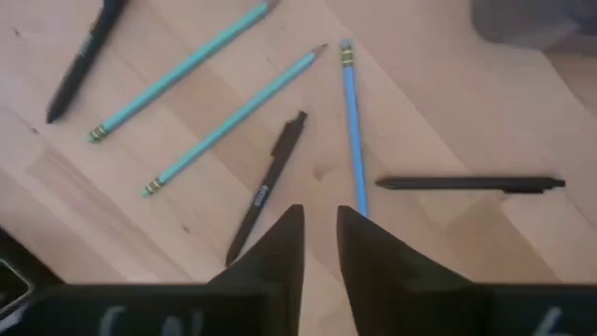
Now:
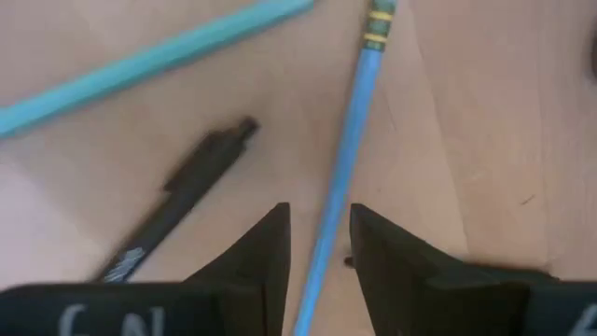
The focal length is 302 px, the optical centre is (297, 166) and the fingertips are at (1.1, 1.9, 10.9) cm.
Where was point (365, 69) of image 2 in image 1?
[348, 77]
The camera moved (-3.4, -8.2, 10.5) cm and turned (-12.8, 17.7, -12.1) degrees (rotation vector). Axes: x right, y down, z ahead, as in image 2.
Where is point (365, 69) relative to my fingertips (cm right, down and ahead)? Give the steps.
Same point in image 1: (348, 77)
Lens distortion: small
Corrected for the turn = (348, 77) rotated by (12.8, -17.7, 12.1) degrees = (281, 3)
Shift in x = 281 - 365 = -84 px
Pixels from centre = 281 - 297 = -16 px
Depth = (focal length * move right - pixels from centre * move ahead) / shift = (302 * (-3.4) - (-16) * 10.5) / (-84) = (-1026.8 - (-168)) / (-84) = -858.8 / (-84) = 10.2 cm
Right of the camera = (x - centre x) * depth / focal length = (365 - 297) * 10.2 / 302 = 2.3 cm
Down from the camera = (y - centre y) * depth / focal length = (69 - 166) * 10.2 / 302 = -3.3 cm
From the fingertips = (right, down, depth) - fingertips = (2.3, -3.3, 10.2) - (1.1, 1.9, 10.9) = (1.2, -5.2, -0.7) cm
If I closed now, would that point be between the fingertips? no
